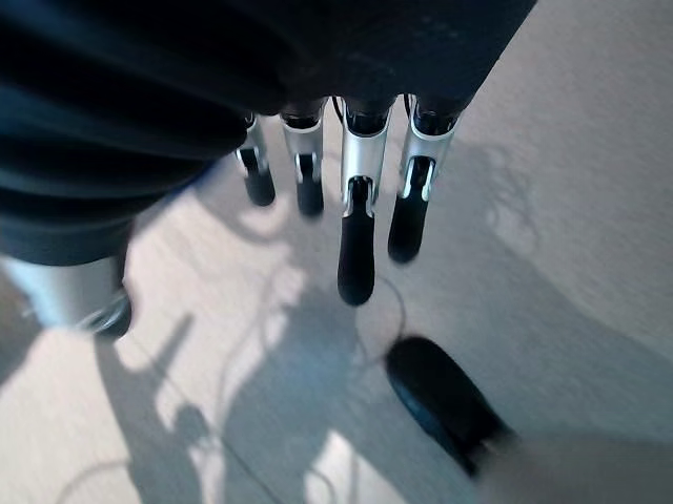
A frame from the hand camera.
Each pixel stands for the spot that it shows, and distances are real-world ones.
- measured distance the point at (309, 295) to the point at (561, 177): 33 cm
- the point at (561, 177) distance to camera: 40 cm
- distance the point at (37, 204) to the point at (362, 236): 11 cm
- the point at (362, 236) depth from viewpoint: 14 cm
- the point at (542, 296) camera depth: 38 cm
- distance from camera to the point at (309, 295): 40 cm
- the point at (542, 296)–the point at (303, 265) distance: 28 cm
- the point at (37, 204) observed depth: 9 cm
